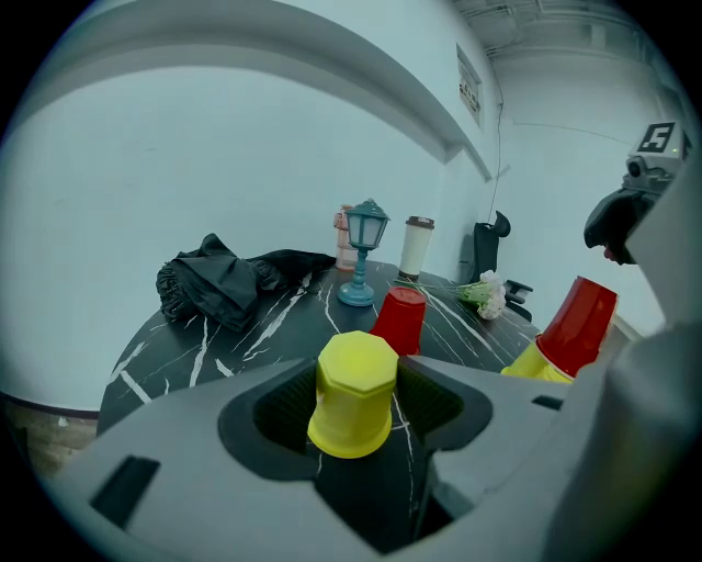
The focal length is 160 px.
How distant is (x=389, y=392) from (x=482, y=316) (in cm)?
33.1

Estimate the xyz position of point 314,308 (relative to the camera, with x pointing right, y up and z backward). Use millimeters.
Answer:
(-67, -54, -276)

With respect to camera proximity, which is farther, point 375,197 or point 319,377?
point 375,197

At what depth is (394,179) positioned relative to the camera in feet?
2.26

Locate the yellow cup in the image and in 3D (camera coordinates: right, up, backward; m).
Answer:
(354, 394), at (0.001, -0.070, -0.087)

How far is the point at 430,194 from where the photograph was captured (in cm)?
88.2

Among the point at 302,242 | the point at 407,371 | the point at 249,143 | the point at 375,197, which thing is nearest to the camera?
the point at 407,371

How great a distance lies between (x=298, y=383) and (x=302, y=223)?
53.0 cm

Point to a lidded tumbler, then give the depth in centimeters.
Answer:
[417,247], 47.9 centimeters

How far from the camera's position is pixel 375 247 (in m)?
0.29

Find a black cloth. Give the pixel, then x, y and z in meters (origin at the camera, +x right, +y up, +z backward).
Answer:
(225,279), at (-0.174, -0.002, -0.193)

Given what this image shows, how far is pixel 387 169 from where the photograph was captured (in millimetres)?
649

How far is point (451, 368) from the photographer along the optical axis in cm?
7.8

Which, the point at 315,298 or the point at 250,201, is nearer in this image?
the point at 315,298

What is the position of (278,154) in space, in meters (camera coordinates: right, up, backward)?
(-0.225, 0.370, -0.402)

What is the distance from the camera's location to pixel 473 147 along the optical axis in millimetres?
749

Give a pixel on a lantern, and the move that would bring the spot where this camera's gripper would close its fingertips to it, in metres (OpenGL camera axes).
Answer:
(361, 254), offset (0.007, 0.097, -0.191)

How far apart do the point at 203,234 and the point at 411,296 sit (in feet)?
1.79

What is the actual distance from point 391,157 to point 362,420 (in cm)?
85.0

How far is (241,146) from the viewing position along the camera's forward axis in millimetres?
337

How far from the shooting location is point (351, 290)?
311 millimetres
